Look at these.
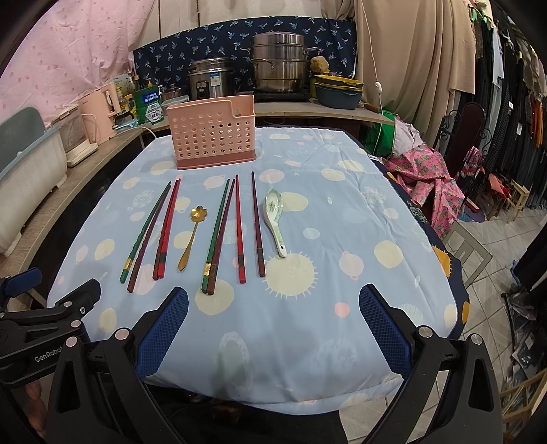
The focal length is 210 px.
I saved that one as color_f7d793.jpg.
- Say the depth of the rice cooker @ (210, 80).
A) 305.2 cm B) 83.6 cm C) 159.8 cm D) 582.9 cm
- B
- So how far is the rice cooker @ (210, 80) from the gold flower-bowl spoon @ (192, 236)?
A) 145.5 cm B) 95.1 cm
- B
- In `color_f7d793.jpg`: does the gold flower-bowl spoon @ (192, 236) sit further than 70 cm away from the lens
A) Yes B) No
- B
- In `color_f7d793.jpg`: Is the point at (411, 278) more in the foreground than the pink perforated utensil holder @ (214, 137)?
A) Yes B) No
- A
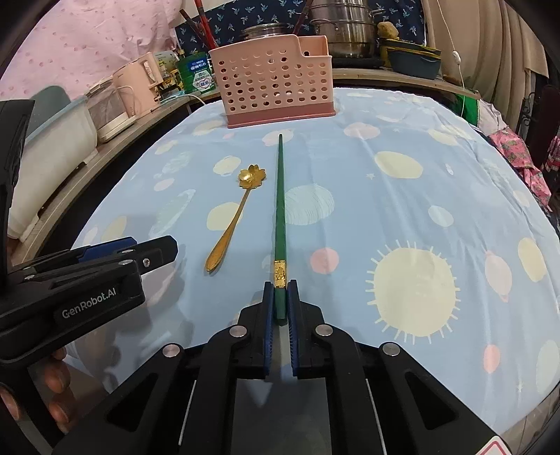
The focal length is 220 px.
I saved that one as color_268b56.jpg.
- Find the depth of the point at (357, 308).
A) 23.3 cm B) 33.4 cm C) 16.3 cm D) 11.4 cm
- D
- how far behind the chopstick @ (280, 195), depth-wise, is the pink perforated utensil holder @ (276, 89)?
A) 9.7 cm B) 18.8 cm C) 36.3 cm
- A
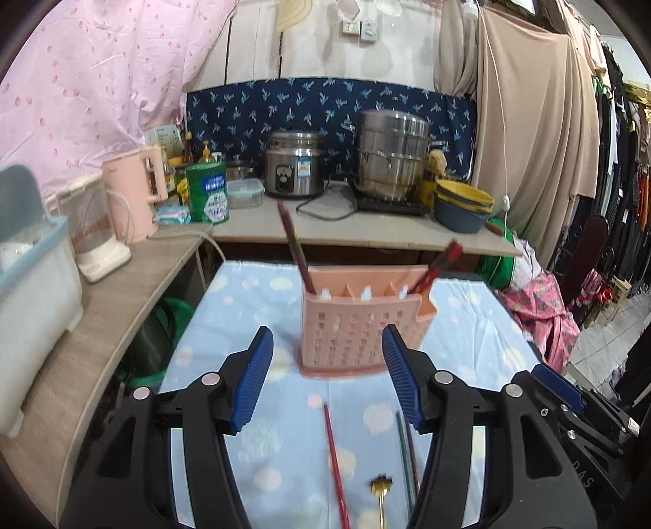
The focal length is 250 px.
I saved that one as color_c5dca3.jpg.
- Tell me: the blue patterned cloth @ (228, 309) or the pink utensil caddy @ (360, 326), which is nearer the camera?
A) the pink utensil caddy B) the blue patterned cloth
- A
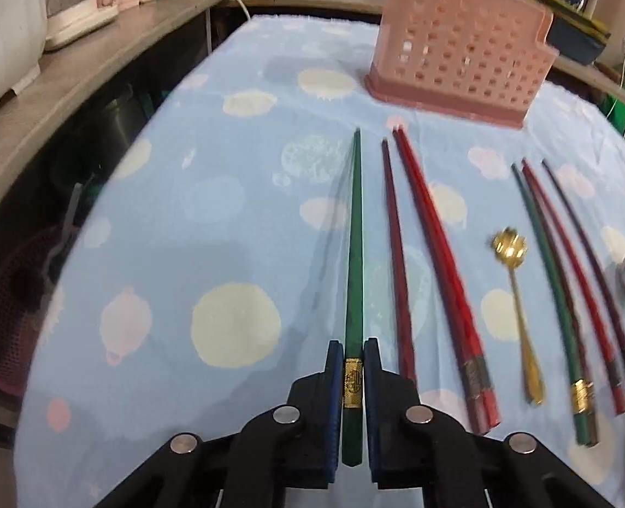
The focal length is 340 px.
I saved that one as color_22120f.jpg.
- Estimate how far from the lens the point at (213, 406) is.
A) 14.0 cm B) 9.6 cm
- A
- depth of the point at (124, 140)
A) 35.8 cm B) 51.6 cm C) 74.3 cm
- B
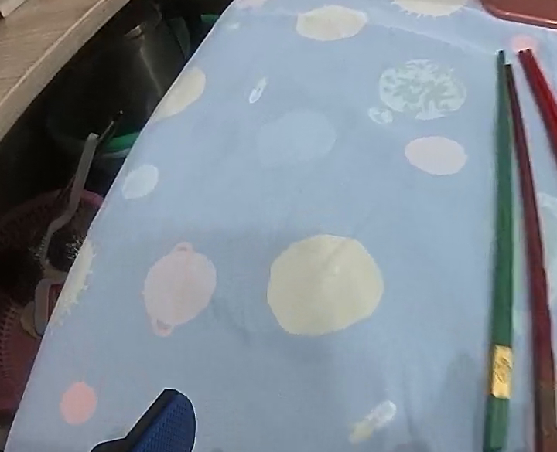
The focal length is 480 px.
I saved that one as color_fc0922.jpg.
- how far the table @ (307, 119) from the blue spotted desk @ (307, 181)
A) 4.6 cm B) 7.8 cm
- A
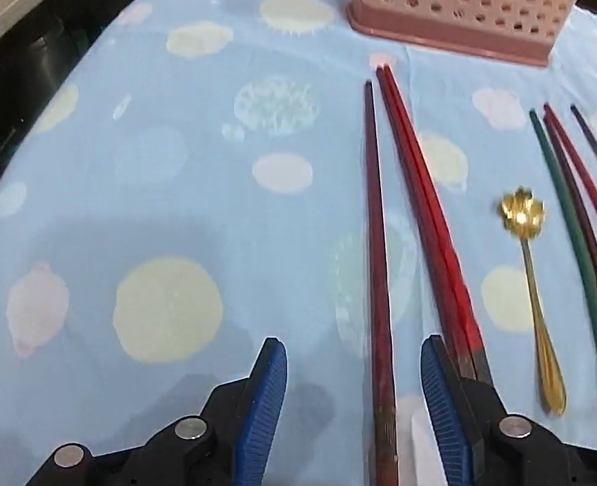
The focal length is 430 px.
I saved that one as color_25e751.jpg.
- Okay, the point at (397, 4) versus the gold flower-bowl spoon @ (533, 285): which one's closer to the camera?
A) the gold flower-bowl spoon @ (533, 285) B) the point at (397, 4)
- A
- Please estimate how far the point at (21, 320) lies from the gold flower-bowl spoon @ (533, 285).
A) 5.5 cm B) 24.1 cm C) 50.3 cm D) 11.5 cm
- B
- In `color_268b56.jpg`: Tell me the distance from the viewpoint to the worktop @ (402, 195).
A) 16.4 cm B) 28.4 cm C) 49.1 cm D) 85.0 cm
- A
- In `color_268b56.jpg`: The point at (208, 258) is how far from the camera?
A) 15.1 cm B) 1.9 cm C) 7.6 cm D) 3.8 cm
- A
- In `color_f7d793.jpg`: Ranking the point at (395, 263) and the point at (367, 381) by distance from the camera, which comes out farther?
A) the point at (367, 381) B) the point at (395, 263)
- B
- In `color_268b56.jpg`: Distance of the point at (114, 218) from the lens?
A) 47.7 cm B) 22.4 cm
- B
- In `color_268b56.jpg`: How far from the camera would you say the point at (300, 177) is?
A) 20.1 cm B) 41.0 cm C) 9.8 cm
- A
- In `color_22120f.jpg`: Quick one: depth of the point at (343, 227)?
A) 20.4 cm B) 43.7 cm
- A
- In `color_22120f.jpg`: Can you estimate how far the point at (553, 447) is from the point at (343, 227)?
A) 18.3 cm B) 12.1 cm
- A
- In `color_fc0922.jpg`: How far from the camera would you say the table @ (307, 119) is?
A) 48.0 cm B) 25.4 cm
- B
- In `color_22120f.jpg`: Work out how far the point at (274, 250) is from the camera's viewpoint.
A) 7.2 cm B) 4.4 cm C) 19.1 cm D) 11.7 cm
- C
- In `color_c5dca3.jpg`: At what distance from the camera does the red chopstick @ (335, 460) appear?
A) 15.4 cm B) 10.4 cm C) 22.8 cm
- C
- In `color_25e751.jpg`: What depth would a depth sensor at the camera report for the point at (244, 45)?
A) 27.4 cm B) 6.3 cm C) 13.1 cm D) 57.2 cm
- A
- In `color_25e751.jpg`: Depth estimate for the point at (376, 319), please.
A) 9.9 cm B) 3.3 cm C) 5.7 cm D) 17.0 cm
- D
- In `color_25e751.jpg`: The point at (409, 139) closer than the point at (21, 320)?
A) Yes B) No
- B
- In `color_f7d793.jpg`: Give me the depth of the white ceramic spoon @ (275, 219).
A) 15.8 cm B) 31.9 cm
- B
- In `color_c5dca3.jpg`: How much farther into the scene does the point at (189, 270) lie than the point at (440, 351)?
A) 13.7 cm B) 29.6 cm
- B
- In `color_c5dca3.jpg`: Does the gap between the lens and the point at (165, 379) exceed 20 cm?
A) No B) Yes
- B
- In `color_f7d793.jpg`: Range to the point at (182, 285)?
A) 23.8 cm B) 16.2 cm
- A
